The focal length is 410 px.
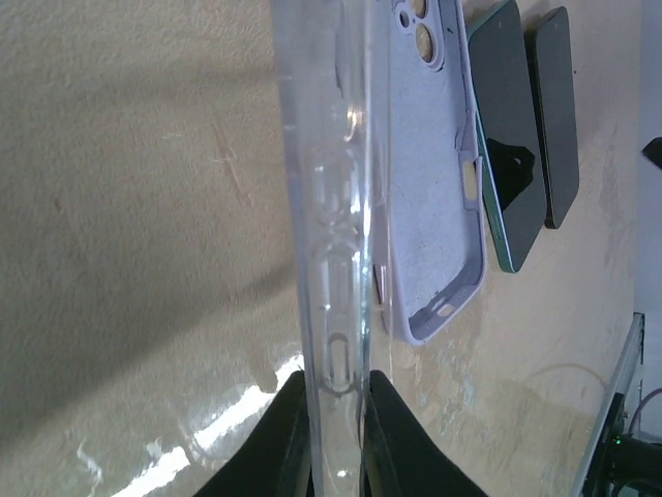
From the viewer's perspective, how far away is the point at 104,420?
9.2 cm

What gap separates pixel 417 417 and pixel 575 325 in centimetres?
29.1

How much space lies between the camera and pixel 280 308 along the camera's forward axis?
127 mm

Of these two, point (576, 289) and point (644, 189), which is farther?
point (644, 189)

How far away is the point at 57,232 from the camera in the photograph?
0.271 feet

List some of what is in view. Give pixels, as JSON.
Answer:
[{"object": "clear case", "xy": [329, 207]}]

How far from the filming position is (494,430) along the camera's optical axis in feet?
0.870

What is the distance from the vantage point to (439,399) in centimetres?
20.6

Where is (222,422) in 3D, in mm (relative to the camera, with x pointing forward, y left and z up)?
(114, 31, -49)

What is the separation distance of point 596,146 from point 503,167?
0.265m

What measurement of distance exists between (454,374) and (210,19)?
0.196m

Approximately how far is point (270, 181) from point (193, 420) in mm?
70

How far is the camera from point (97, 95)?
3.38 inches

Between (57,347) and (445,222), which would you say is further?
(445,222)

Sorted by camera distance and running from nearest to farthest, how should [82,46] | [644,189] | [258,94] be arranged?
[82,46] → [258,94] → [644,189]

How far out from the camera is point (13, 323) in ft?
0.257

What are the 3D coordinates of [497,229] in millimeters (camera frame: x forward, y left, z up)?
(234, -95, 12)

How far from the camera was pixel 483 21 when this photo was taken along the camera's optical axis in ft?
0.628
